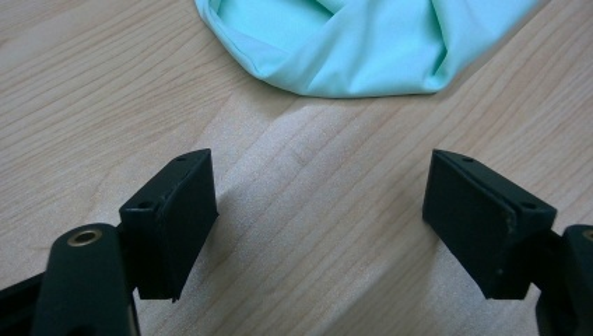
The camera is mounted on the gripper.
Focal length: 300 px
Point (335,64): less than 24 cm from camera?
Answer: yes
